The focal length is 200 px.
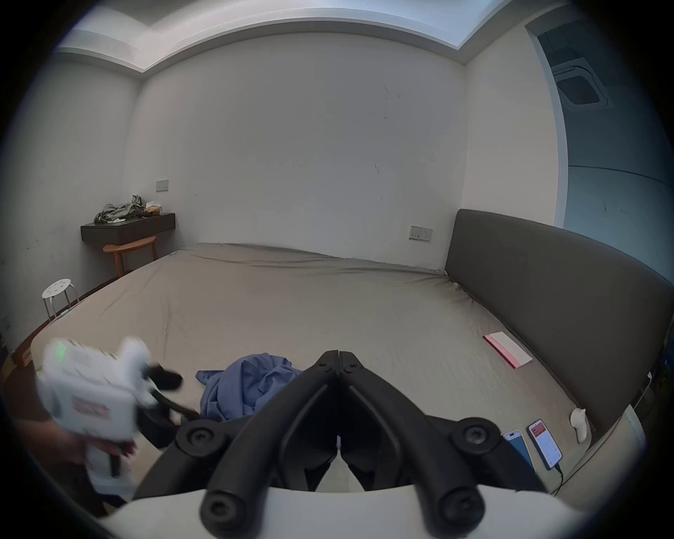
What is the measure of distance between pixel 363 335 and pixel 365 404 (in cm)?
58.2

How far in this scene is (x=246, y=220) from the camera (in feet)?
4.40

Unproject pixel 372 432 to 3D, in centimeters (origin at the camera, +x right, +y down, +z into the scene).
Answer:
(1.4, 6.3, 6.0)

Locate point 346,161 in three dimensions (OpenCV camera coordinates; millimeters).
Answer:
(65, -722, 1202)

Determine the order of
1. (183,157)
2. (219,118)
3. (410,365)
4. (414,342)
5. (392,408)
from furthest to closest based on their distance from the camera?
(183,157)
(219,118)
(414,342)
(410,365)
(392,408)

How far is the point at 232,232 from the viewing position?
1.37m

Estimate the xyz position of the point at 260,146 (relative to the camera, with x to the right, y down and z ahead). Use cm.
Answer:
(-53.3, -86.6, 116.1)

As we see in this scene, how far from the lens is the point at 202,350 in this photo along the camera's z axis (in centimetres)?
44.2

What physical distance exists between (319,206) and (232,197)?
2.157ft

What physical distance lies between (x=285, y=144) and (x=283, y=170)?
0.19 meters

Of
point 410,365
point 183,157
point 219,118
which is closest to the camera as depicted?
point 410,365

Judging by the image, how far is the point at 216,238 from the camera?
54.68 inches

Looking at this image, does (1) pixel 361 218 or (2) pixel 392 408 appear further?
(1) pixel 361 218

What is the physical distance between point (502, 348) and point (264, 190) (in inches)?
63.01

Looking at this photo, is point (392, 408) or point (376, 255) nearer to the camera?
point (392, 408)

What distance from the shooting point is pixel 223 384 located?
28.3cm

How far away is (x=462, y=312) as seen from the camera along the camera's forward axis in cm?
83.3

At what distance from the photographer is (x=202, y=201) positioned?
1.29 metres

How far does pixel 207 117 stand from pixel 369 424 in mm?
1900

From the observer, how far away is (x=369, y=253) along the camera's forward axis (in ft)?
4.64

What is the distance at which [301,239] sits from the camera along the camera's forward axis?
138.5 cm

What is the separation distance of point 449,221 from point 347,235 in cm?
77.5
